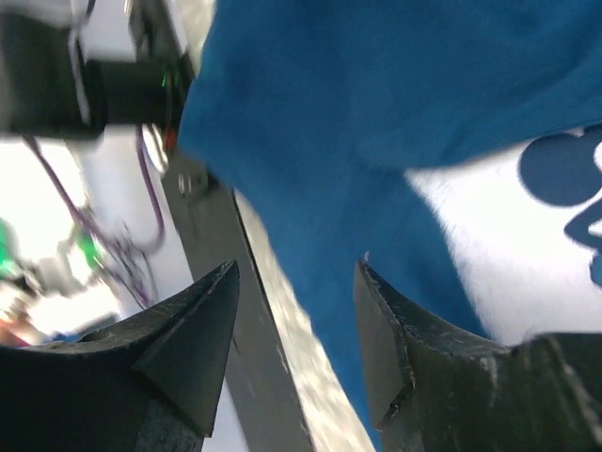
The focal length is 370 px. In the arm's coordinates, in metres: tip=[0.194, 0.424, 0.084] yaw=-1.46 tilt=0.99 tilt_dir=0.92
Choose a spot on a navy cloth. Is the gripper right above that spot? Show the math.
Navy cloth: at (321, 98)
Spot straight below the gripper: (384, 241)
Error right in the picture ≈ -0.039 m
Error up in the picture ≈ 0.070 m
Picture right, in the arm's axes = (cos(yaw), sin(yaw)) = (cos(-1.46), sin(-1.46)) = (0.111, -0.994)
Picture up, in the arm's axes = (-sin(yaw), cos(yaw)) = (0.994, 0.111)
Move = error right × picture right + error up × picture up = -0.039 × (0.111, -0.994) + 0.070 × (0.994, 0.111) = (0.065, 0.047) m
Target = tip + move = (0.194, 0.424) + (0.065, 0.047) = (0.259, 0.471) m
Length of the move = √(0.065² + 0.047²) = 0.080 m
Lined up (within 0.02 m)? 0.080 ≥ 0.02, so no
